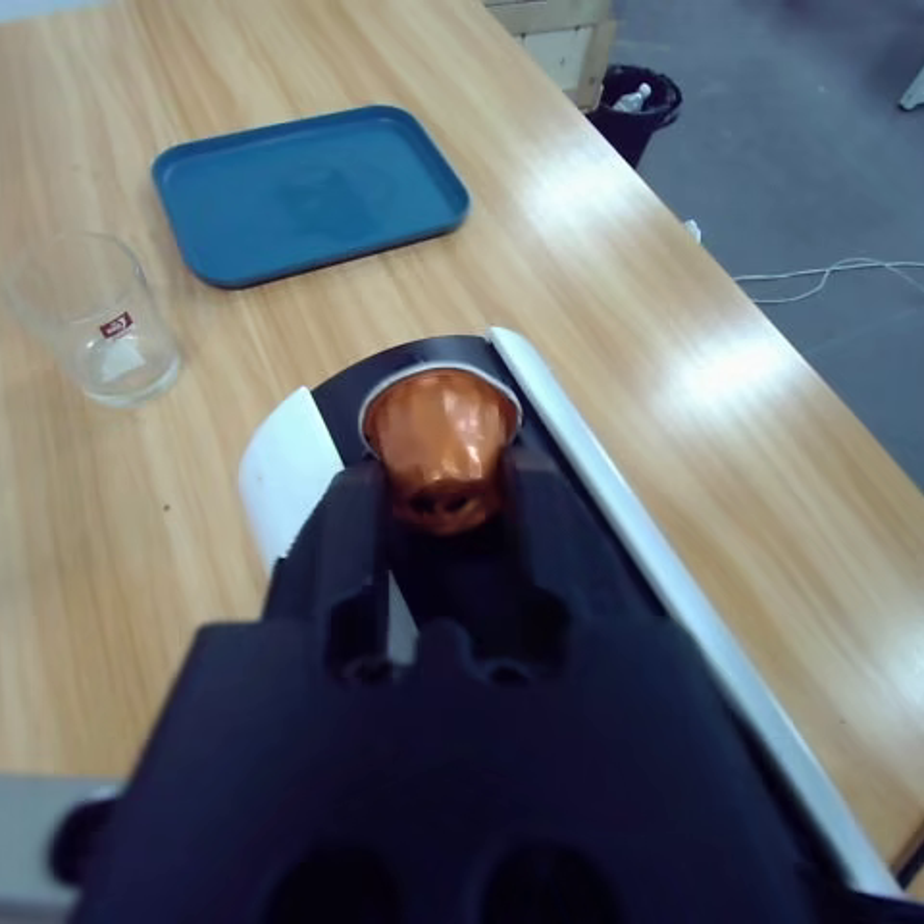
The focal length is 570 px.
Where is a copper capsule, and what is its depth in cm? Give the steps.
Position in the image: (437, 424)
Endpoints: (420, 368), (481, 522)
Apparent span = √((481 − 420)² + (522 − 368)²) = 166 px
Real span ≈ 3.5 cm
Depth = focal length × real span / apparent span = 570 × 3.5 / 166 = 12.0 cm
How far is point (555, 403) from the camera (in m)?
0.150
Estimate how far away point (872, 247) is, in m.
1.662
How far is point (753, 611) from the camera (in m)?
0.351
